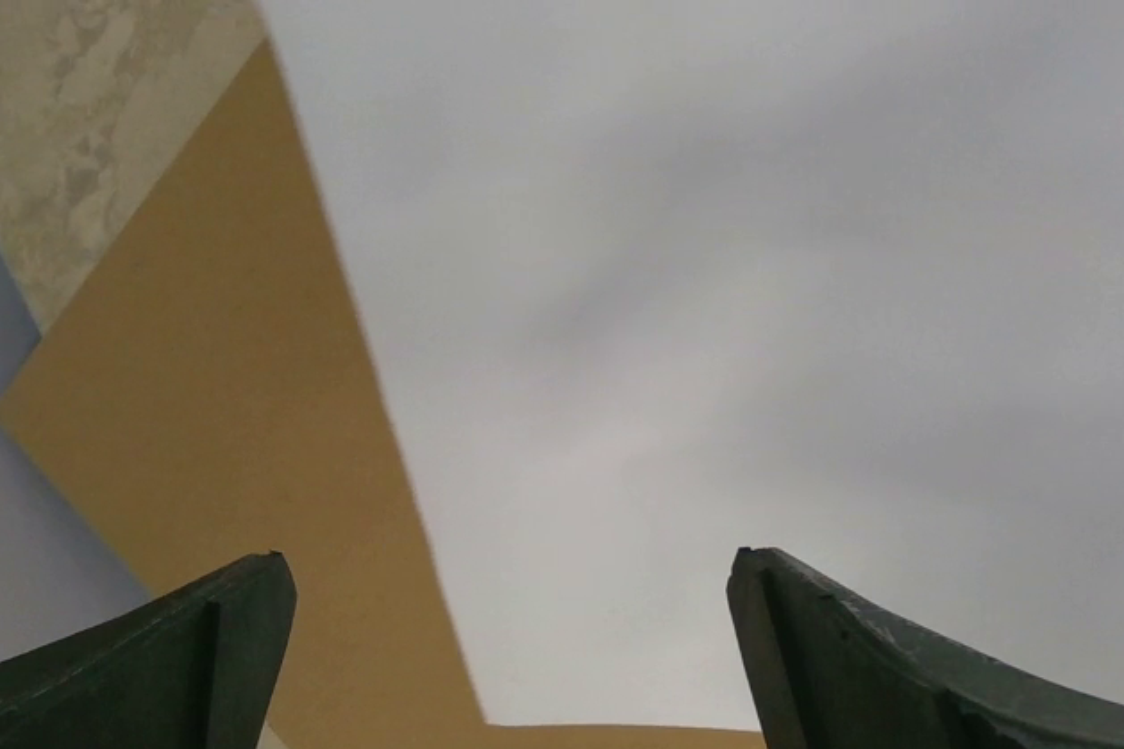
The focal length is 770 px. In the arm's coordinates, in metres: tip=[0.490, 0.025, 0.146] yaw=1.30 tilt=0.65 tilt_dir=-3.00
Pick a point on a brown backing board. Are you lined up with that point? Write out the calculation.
Brown backing board: pixel (193, 410)
Spot straight below the gripper: (636, 425)
Gap right in the picture ≈ -0.181 m
Gap up in the picture ≈ -0.006 m
Picture right, in the arm's axes = (cos(yaw), sin(yaw)) = (cos(1.30), sin(1.30)) = (0.267, 0.964)
Picture up, in the arm's axes = (-sin(yaw), cos(yaw)) = (-0.964, 0.267)
Move = gap right × picture right + gap up × picture up = -0.181 × (0.267, 0.964) + (-0.006) × (-0.964, 0.267) = (-0.043, -0.176) m
Target = tip + move = (0.490, 0.025) + (-0.043, -0.176) = (0.447, -0.151) m
Distance to move = √((-0.043)² + (-0.176)²) = 0.181 m
Lined up (within 0.02 m)? 0.181 ≥ 0.02, so no
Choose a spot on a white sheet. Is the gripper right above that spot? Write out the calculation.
White sheet: pixel (824, 272)
Spot straight below the gripper: (636, 425)
Gap right in the picture ≈ 0.057 m
Gap up in the picture ≈ 0.052 m
Picture right, in the arm's axes = (cos(yaw), sin(yaw)) = (cos(1.30), sin(1.30)) = (0.267, 0.964)
Picture up, in the arm's axes = (-sin(yaw), cos(yaw)) = (-0.964, 0.267)
Move = gap right × picture right + gap up × picture up = 0.057 × (0.267, 0.964) + 0.052 × (-0.964, 0.267) = (-0.035, 0.069) m
Target = tip + move = (0.490, 0.025) + (-0.035, 0.069) = (0.455, 0.094) m
Distance to move = √((-0.035)² + 0.069²) = 0.077 m
Lined up (within 0.02 m)? 0.077 ≥ 0.02, so no
